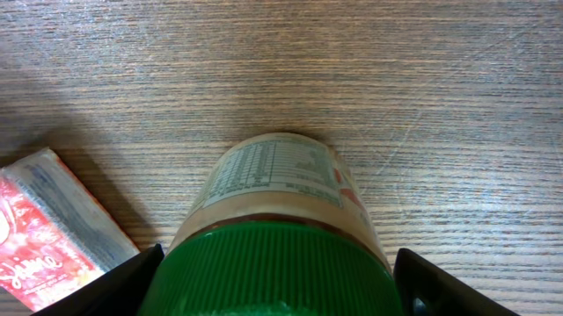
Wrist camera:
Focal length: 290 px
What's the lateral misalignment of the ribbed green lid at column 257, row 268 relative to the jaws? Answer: 0.4 centimetres left
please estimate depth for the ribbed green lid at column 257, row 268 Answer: 6.0 centimetres
